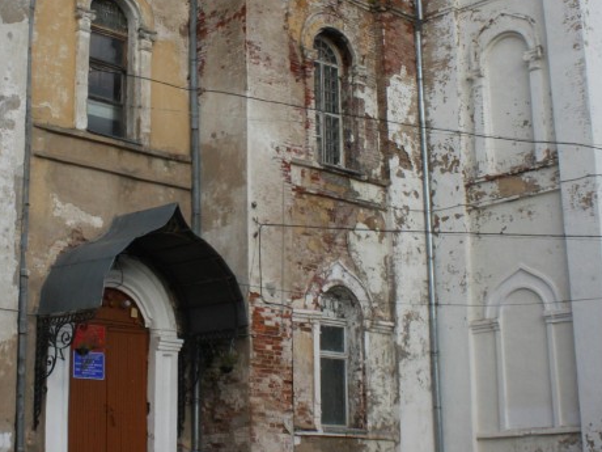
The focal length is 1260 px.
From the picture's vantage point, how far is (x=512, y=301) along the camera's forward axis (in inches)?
718

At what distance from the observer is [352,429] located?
17438 millimetres

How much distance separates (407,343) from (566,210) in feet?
9.61

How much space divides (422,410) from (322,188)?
3.53 metres

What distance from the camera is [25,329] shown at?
1452cm

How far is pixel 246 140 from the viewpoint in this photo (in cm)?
1663

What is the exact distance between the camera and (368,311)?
58.9 ft

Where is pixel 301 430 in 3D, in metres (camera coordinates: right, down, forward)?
(0.00, 2.63, 16.62)

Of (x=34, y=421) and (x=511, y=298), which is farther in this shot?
(x=511, y=298)

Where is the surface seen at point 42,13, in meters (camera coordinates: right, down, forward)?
(-3.28, -2.69, 15.72)

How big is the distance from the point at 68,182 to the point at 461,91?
6699 mm

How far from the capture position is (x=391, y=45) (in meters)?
19.4

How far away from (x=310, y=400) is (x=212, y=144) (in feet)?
11.9

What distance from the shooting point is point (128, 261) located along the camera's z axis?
52.5ft

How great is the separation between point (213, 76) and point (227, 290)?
318 centimetres

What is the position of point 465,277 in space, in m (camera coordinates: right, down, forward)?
(2.38, 0.73, 18.77)

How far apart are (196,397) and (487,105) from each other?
6392mm

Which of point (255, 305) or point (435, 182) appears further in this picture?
point (435, 182)

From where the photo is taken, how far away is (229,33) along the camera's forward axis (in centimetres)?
1716

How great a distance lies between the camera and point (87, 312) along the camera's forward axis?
14096 millimetres
